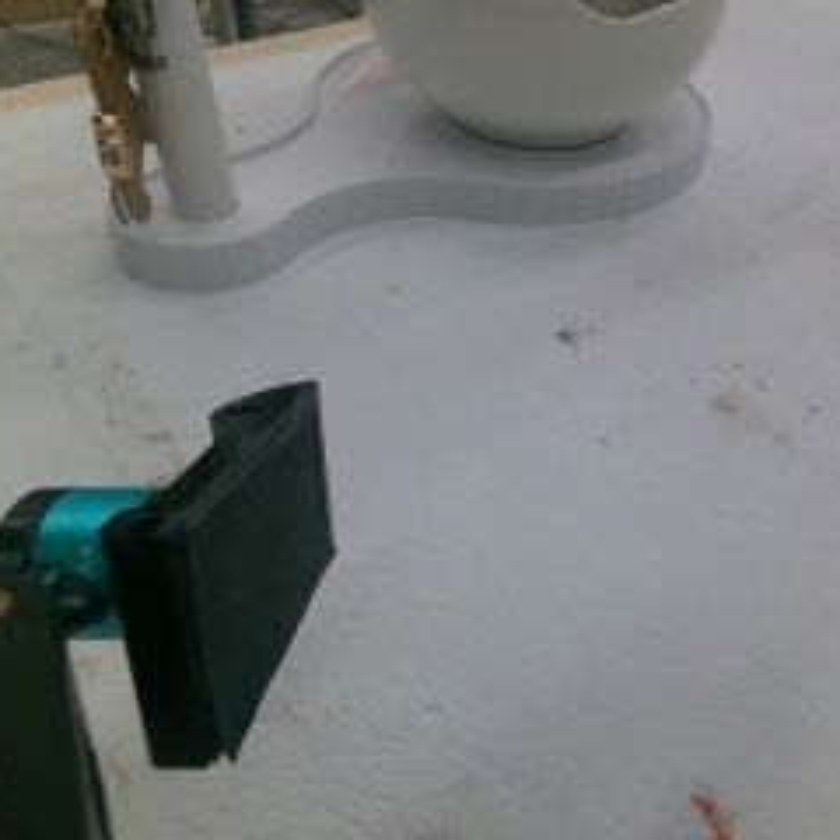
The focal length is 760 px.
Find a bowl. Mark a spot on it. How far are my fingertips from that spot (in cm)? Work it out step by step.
Where the fingertips would meet: pixel (600, 470), depth ≈ 11.4 cm
Bowl: pixel (544, 71), depth ≈ 24.8 cm
Ahead = object depth - fingertip depth = 24.8 - 11.4 = 13.4 cm
Right of the fingertips ≈ -0.7 cm
Down from the fingertips ≈ -12.2 cm
Distance = sqrt(ahead^2 + right^2 + down^2) = sqrt(13.4^2 + (-0.7)^2 + (-12.2)^2) = 18.1 cm
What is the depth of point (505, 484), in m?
0.187
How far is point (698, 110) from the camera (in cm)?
33.5
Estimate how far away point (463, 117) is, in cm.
27.7
